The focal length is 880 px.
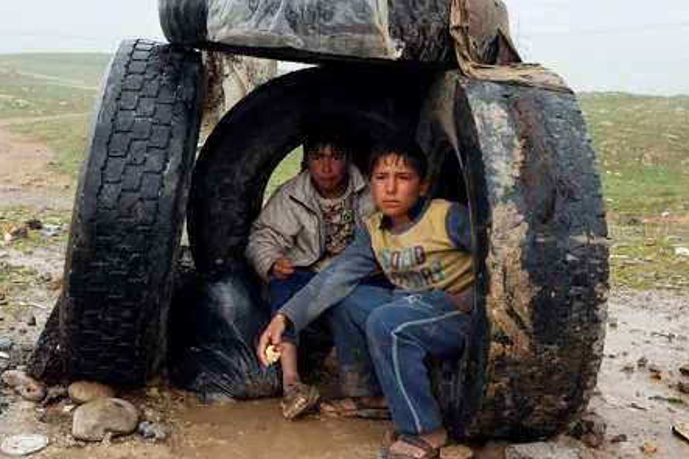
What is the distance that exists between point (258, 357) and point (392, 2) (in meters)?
1.64

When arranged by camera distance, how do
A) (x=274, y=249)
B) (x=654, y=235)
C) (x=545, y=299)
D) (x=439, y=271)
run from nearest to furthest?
(x=545, y=299) → (x=439, y=271) → (x=274, y=249) → (x=654, y=235)

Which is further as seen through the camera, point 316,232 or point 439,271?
point 316,232

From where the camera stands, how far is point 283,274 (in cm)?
426

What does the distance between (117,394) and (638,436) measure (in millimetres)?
2223

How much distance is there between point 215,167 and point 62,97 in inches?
1573

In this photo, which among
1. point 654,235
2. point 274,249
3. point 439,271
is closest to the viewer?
point 439,271

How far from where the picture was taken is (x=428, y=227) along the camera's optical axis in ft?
11.9

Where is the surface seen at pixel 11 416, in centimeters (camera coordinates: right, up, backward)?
(-137, -77, -359)

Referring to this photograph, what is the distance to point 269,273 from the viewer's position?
4.31 meters

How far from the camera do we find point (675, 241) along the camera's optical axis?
9.23m

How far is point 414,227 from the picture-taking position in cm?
365

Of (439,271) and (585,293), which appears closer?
(585,293)

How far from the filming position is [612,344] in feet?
17.2

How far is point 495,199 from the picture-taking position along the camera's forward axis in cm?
301

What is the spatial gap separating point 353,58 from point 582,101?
31638 millimetres

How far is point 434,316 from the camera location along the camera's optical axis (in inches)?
133

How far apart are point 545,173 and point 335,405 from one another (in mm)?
1436

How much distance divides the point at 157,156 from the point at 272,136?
4.07 feet

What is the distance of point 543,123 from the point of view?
10.3ft

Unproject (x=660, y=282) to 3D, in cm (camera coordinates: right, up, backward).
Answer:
(250, -42, -705)

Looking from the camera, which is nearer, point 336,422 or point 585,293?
point 585,293

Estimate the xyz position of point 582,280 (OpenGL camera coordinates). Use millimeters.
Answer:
(808, -174, -3009)
